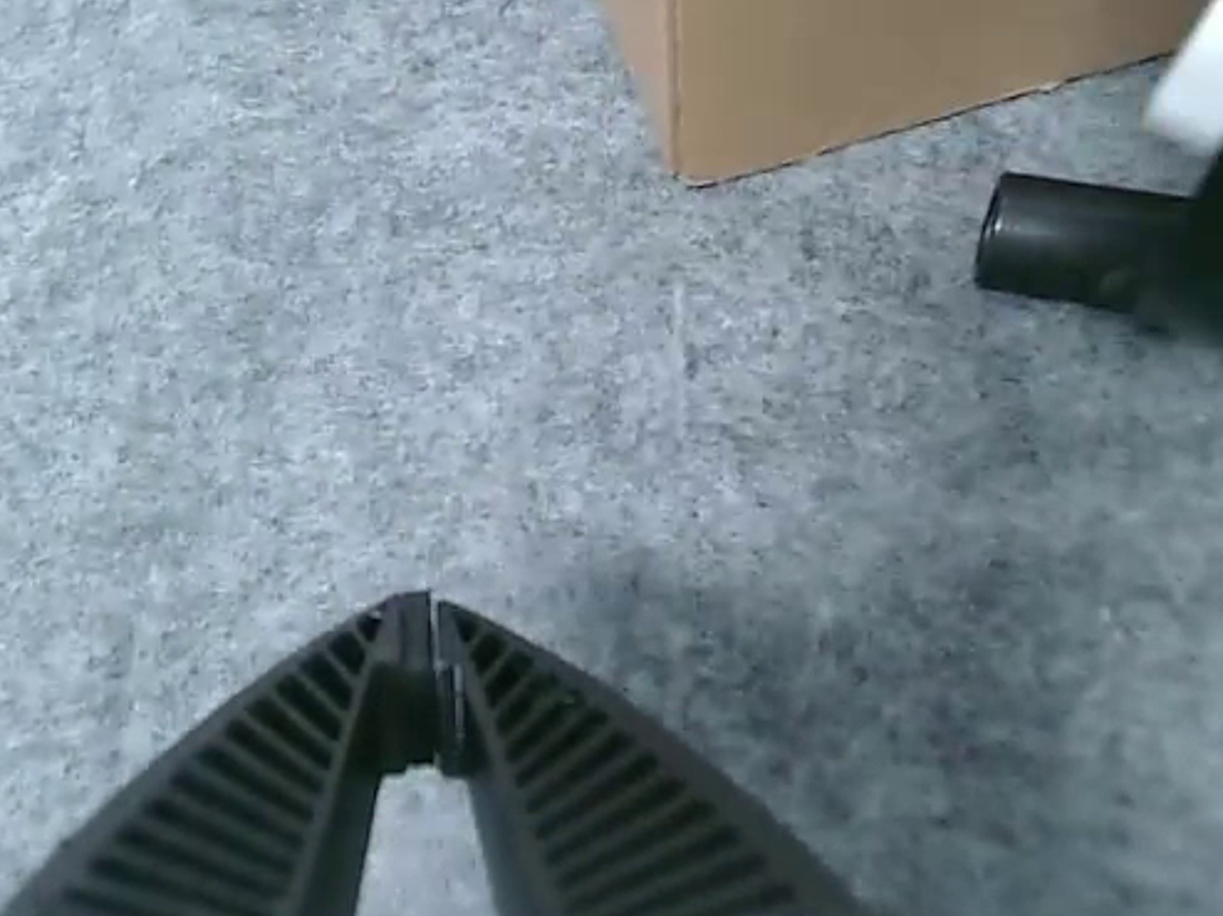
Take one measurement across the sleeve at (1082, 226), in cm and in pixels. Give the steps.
Physical size ≈ 1.8 cm
Opposite edges: (1067, 303), (1091, 184)
Apparent size = √((1091 - 1067)² + (303 - 184)²) = 121 px
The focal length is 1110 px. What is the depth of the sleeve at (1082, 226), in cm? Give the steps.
Distance from the camera = focal length · physical size / apparent size = 1110 · 1.8 / 121 = 16.5 cm
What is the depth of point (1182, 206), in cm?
16.7
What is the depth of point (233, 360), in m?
0.202
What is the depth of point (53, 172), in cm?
22.9
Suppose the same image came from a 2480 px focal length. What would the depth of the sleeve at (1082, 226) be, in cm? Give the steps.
Distance from the camera = focal length · physical size / apparent size = 2480 · 1.8 / 121 = 36.9 cm
